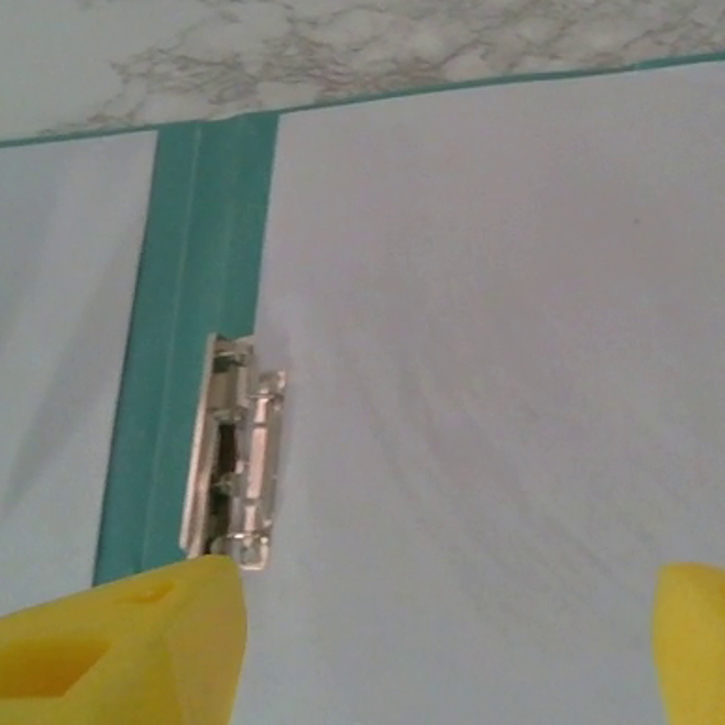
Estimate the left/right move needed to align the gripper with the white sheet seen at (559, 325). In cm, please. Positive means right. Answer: 3.8
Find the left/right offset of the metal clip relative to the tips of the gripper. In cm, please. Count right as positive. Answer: -7.8
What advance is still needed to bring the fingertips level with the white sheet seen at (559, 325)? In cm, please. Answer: 16.6
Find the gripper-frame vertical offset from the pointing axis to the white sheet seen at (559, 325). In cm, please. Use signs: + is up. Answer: -4.1
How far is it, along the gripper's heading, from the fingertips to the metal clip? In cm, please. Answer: 16.0
